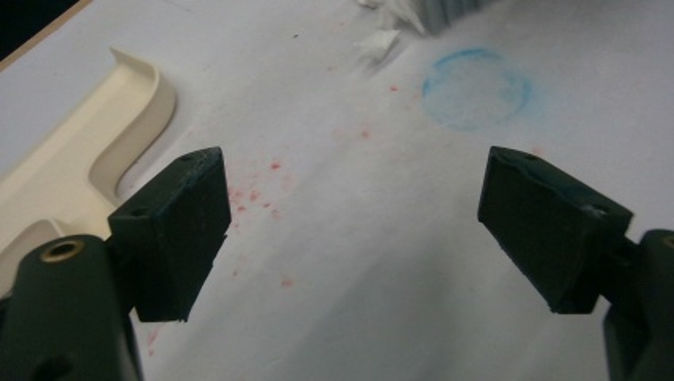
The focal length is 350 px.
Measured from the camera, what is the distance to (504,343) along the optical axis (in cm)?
10.7

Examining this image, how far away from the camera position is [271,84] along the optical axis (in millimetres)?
200

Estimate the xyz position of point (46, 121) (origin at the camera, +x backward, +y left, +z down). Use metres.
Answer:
(-0.258, 0.219, -0.053)

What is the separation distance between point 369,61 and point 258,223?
0.341 feet

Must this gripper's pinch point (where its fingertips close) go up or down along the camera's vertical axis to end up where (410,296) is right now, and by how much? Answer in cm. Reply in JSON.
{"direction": "down", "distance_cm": 4.2}

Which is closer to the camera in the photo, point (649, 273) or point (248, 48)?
point (649, 273)

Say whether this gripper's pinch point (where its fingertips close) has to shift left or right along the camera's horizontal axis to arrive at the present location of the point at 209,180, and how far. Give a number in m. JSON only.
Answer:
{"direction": "left", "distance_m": 0.037}

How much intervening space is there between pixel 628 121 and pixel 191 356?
7.50 inches

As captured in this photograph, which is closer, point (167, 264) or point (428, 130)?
point (167, 264)

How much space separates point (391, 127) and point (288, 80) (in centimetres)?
7.4

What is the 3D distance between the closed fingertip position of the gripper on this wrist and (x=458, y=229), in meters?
0.049

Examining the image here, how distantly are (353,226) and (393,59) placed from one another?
0.095 m

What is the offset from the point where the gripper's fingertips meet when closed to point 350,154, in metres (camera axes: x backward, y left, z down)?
(-0.051, -0.001, -0.012)

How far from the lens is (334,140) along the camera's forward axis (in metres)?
0.166

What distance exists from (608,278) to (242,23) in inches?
9.92

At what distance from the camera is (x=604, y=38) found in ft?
0.488

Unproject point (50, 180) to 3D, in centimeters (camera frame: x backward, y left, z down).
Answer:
(-21.6, 18.2, -0.7)

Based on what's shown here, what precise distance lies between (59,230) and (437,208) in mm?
172

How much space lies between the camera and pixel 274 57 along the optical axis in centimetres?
21.2

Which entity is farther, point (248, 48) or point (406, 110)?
point (248, 48)

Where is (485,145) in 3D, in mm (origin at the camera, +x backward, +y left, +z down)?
(-142, -61, -19)

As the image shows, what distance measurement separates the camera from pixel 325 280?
0.134 m

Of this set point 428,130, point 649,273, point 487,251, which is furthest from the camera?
point 428,130

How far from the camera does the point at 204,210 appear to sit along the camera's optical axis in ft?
0.280

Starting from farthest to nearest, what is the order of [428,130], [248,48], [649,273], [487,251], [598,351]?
[248,48] → [428,130] → [487,251] → [598,351] → [649,273]

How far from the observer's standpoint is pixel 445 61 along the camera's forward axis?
6.66 inches

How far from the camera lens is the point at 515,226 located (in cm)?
8.9
